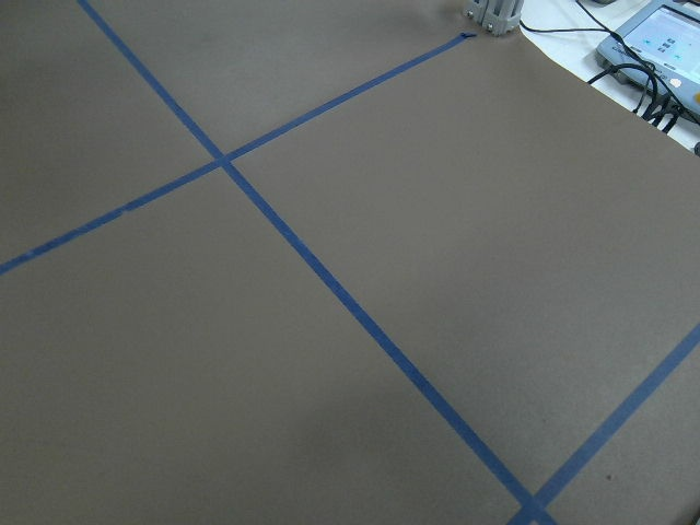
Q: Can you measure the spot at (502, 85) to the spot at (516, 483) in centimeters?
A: 42.4 cm
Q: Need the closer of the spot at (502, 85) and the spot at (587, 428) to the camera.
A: The spot at (587, 428)
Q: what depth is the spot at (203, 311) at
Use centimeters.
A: 40.6 cm
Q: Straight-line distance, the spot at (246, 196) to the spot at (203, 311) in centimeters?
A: 12.2 cm
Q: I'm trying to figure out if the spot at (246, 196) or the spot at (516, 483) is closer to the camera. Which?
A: The spot at (516, 483)
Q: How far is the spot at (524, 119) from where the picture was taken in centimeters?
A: 54.6 cm
